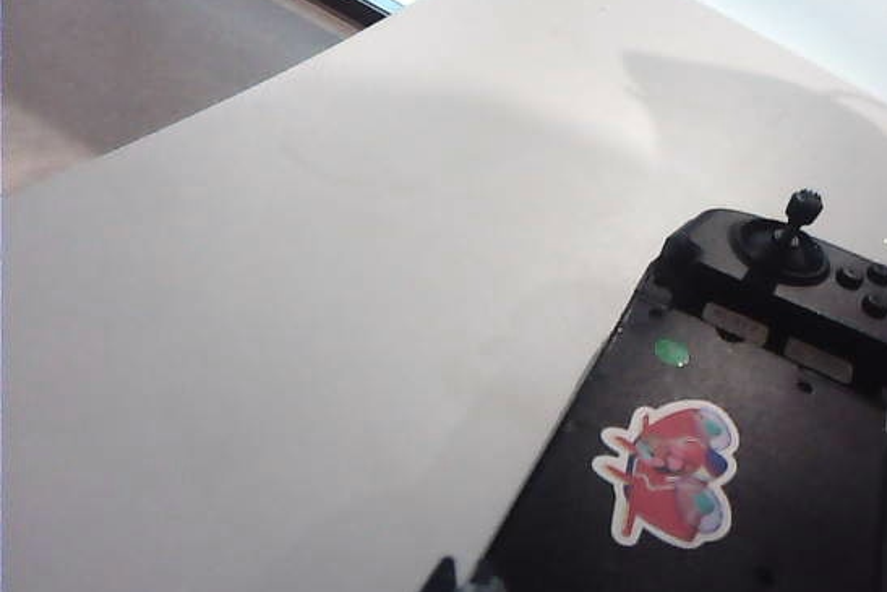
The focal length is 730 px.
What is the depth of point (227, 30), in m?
1.559
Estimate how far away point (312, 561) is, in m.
0.166
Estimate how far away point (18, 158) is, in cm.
113.4
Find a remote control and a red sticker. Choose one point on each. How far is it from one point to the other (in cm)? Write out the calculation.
Remote control: pixel (714, 552), depth ~ 16.5 cm
Red sticker: pixel (668, 472), depth ~ 17.8 cm
Offset in the image plane ~ 1.6 cm
Depth offset = 17.8 - 16.5 = 1.3 cm
Distance = sqrt(offset in the image plane**2 + depth offset**2) = sqrt(1.6**2 + 1.3**2) = 2.1 cm
